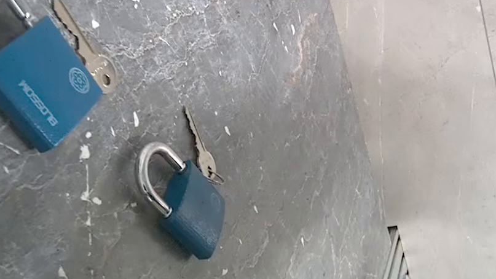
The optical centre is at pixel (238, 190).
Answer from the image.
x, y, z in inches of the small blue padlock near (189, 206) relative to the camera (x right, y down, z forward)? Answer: (-1.0, 0.6, 8.3)
